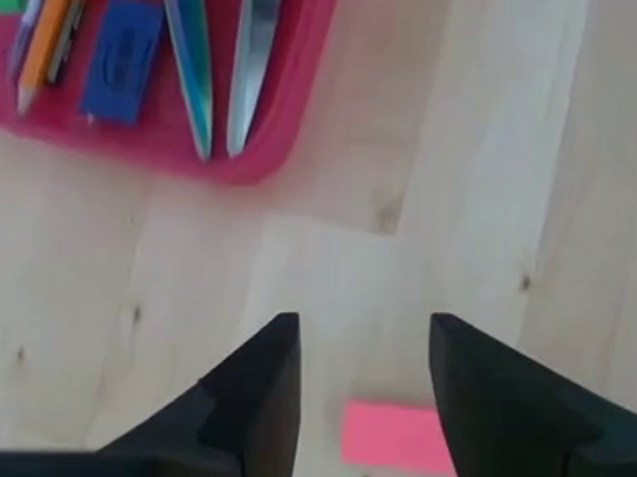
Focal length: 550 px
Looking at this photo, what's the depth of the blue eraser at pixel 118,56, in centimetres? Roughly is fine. About 21 centimetres
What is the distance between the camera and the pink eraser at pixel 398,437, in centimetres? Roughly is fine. About 17 centimetres
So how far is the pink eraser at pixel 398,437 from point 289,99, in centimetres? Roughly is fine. About 12 centimetres
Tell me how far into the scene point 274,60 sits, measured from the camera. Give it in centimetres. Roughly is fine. About 20 centimetres
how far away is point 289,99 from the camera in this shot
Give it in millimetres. About 195 millimetres
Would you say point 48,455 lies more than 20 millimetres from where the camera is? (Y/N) Y
